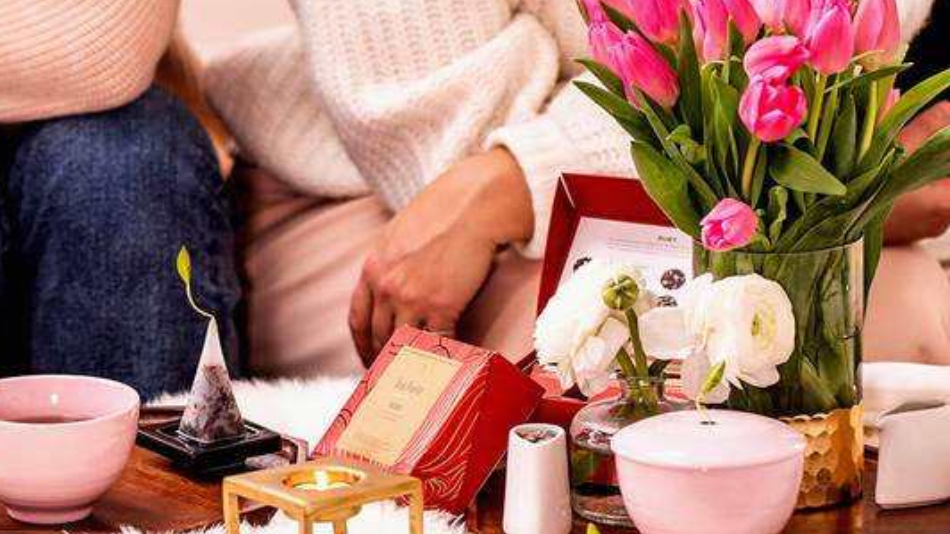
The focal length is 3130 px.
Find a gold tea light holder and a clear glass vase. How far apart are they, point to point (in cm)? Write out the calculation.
Gold tea light holder: pixel (320, 506), depth ~ 174.3 cm
Clear glass vase: pixel (815, 361), depth ~ 186.7 cm
Offset in the image plane ~ 30.9 cm
Depth offset = 186.7 - 174.3 = 12.4 cm
Distance = sqrt(offset in the image plane**2 + depth offset**2) = sqrt(30.9**2 + 12.4**2) = 33.3 cm
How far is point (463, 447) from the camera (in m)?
1.920
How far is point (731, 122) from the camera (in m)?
1.797
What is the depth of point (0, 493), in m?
1.925
